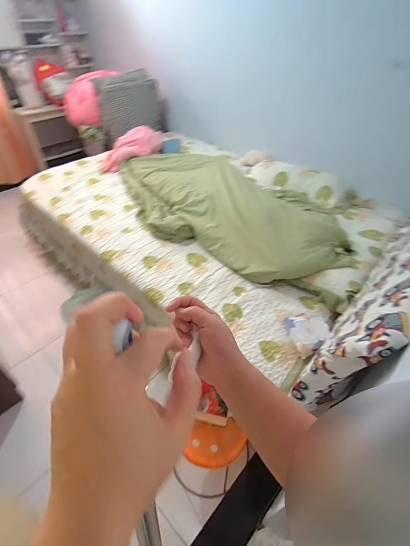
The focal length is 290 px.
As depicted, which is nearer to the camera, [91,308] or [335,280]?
[91,308]

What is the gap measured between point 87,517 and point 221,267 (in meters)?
1.217

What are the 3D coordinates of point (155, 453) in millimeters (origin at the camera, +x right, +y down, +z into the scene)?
(-29, 106, 167)

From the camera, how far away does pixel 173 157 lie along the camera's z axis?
2040mm

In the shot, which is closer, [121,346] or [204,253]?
[121,346]

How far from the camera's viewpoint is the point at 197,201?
1604mm

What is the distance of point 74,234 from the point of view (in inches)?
61.49

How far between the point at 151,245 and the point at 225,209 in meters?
0.425

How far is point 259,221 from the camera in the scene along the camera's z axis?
133.1 cm

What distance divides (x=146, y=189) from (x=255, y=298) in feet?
3.496

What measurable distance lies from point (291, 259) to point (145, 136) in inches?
61.28

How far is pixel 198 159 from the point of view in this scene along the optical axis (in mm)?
2229

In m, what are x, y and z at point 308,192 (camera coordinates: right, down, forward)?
(0.664, -0.520, 1.830)

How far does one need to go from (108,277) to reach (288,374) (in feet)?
3.241

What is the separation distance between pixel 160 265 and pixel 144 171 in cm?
99.0

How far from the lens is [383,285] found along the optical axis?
2.310 feet

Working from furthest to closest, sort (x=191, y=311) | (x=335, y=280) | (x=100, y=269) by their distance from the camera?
(x=100, y=269) → (x=335, y=280) → (x=191, y=311)

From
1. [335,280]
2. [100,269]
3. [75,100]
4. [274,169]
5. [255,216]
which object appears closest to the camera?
[335,280]

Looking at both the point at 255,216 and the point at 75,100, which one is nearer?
the point at 255,216

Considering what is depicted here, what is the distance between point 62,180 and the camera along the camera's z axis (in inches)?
77.04

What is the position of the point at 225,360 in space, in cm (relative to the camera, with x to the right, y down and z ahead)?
(2.5, 10.6, 34.7)

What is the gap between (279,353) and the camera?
1.001 metres

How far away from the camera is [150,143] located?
2.100 m
